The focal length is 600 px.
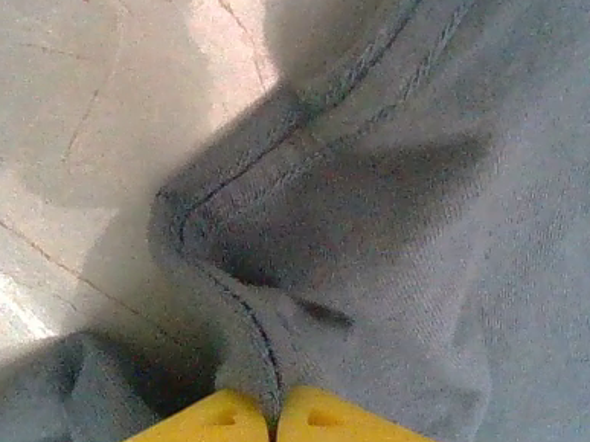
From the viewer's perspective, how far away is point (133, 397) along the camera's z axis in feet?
0.386

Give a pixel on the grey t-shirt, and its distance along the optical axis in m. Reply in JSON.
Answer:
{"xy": [522, 179], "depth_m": 0.132}

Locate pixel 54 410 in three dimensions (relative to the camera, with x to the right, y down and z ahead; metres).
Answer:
(-0.049, 0.039, 0.120)

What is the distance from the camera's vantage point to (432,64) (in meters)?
0.107

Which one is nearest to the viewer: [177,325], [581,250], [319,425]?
[319,425]

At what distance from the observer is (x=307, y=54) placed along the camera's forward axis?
0.338 ft

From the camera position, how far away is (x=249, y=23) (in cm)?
9.6

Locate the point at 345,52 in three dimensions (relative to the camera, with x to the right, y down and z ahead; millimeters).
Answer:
(9, -30, 105)

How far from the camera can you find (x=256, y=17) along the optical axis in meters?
0.096

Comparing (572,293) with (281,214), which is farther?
(572,293)

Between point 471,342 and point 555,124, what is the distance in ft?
0.191

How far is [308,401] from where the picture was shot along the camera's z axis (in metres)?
0.085

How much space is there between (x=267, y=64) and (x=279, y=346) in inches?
1.85

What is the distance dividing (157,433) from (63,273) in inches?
1.81

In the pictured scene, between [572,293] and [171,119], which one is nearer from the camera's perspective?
[171,119]

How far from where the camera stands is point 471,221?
128 mm

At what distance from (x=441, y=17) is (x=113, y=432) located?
0.313 feet

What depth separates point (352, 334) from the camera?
13.3 centimetres
